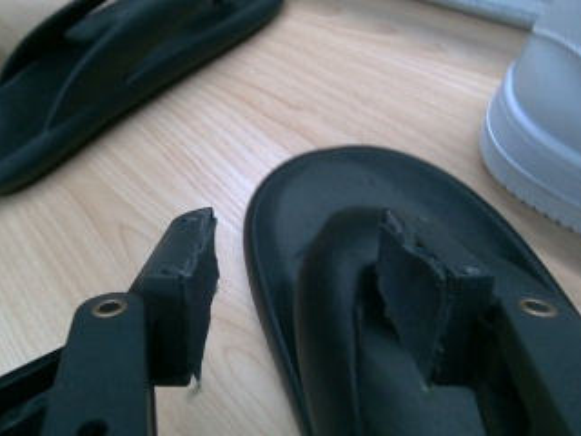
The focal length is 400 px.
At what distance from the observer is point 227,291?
0.629ft

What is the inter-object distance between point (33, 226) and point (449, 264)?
0.796 ft

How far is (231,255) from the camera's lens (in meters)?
0.202

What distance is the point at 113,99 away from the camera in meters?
0.250

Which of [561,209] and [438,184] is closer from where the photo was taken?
[561,209]

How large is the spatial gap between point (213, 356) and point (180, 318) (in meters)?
0.115

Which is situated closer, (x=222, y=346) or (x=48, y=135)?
(x=222, y=346)

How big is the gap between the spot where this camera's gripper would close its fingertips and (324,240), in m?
0.077

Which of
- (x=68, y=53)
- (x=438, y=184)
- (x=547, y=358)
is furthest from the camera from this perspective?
(x=68, y=53)

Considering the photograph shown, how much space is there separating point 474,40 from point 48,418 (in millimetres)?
295

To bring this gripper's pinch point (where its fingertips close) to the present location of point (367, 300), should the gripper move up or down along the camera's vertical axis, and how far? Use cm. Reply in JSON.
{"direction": "down", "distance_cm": 2.8}

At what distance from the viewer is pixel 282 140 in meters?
0.239

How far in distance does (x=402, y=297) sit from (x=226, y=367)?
109mm

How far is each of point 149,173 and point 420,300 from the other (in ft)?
0.653

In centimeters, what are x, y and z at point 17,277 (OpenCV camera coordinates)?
(-15.5, 3.4, 21.3)

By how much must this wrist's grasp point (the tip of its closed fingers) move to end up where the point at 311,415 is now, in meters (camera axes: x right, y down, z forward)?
(0.006, 0.065, 0.031)

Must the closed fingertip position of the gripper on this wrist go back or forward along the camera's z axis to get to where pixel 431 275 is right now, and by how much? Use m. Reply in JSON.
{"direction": "back", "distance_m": 0.034}

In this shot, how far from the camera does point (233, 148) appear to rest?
9.51 inches

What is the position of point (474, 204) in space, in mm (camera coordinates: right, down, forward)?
(87, -6, 193)

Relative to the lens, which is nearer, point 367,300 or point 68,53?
point 367,300

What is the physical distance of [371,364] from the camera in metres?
0.150

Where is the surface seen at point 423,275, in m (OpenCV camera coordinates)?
(0.027, 0.012, 0.081)

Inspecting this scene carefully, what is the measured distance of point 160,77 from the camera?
0.264m

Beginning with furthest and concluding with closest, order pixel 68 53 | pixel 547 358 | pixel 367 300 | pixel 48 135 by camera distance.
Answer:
pixel 68 53 > pixel 48 135 > pixel 367 300 > pixel 547 358

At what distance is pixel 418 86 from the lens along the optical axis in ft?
0.810

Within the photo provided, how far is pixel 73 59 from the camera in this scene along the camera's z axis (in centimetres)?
27.0
